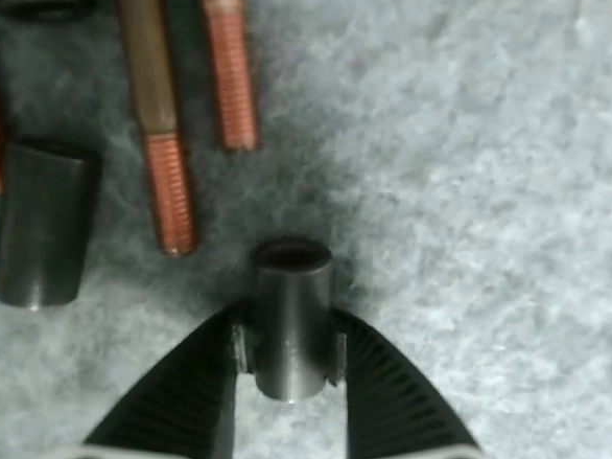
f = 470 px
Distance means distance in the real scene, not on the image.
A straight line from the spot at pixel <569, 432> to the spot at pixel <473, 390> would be 0.030 m long.
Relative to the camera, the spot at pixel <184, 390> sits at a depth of 0.089 m.
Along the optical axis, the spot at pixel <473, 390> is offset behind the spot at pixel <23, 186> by 0.024 m.
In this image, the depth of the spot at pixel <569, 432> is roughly 0.123 m.
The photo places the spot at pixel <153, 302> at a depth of 0.114 m.
